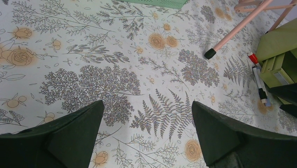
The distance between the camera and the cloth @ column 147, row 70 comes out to 0.301 m.
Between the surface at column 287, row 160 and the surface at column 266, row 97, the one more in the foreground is the surface at column 287, row 160.
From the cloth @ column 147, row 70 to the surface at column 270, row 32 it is 0.508 m.
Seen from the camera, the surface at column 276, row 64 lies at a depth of 0.421 m.
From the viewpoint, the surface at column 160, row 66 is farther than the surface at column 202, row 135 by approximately 0.196 m.
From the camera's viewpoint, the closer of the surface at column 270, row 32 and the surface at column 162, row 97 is the surface at column 162, row 97.
